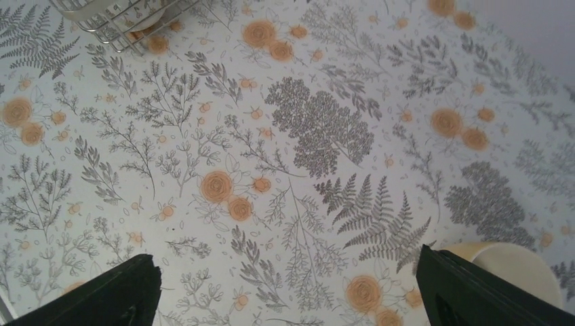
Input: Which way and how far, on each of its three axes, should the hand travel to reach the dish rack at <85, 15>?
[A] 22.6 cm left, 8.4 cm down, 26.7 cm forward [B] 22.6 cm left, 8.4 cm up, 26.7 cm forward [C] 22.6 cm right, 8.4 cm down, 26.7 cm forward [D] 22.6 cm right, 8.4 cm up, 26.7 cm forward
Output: [B]
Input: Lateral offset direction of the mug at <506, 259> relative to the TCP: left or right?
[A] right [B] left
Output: [A]
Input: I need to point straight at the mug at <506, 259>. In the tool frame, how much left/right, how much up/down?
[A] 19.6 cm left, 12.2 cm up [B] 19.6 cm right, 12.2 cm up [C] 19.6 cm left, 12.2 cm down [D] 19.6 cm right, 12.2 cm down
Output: [D]
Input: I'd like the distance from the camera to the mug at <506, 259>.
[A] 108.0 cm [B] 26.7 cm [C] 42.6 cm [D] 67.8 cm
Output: [B]
